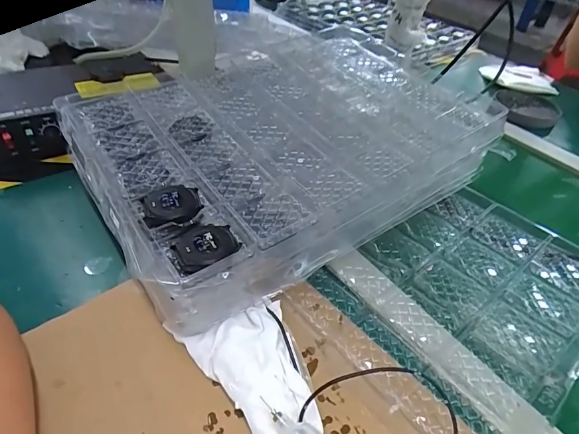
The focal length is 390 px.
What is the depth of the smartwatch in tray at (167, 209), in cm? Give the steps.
Edges: (142, 217), (203, 207)
Actual span ~ 5.4 cm
Span in the image = sqrt((203 - 142)**2 + (217 - 207)**2) = 62 px
Distance from the camera = focal length * actual span / span in the image = 390 * 5.4 / 62 = 34.0 cm
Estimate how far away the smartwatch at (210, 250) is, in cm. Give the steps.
Edges: (176, 262), (232, 233)
Actual span ~ 5.1 cm
Span in the image = sqrt((232 - 176)**2 + (262 - 233)**2) = 63 px
Distance from the camera = focal length * actual span / span in the image = 390 * 5.1 / 63 = 31.6 cm
